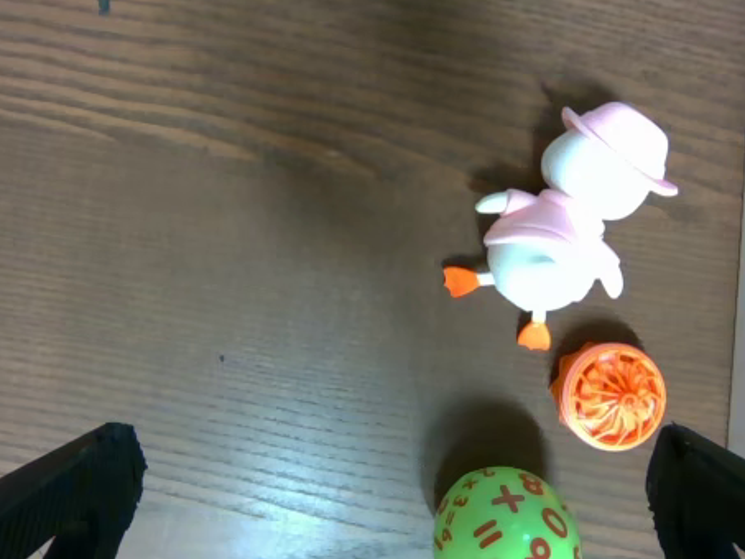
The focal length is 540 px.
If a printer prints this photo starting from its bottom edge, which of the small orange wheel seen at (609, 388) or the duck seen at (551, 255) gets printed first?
The small orange wheel.

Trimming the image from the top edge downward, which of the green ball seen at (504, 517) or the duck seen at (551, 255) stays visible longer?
The green ball.

